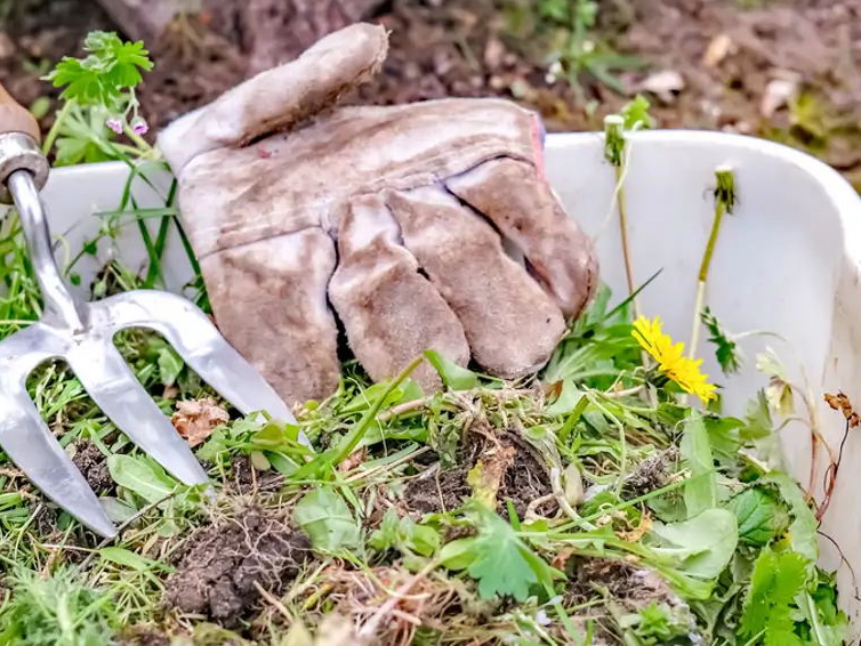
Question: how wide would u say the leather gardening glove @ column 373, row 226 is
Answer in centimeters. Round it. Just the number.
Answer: 14

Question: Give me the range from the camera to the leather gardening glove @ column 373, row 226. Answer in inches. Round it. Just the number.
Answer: 24

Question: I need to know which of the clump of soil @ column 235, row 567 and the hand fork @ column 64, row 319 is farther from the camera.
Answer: hand fork

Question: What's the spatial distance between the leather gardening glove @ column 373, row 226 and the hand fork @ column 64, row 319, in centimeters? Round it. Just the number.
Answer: 12

